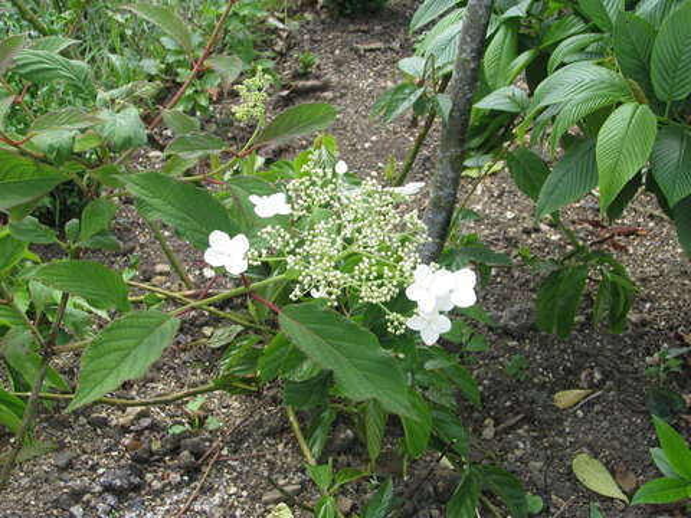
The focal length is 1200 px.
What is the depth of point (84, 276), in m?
0.82
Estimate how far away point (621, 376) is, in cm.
119.6
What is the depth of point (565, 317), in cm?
113.1
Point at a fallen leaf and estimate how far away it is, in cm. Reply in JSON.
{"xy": [596, 476], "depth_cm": 108.7}
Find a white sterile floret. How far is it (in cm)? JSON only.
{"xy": [429, 325], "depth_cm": 78.6}
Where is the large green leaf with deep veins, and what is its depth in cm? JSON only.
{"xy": [347, 356], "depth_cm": 76.4}
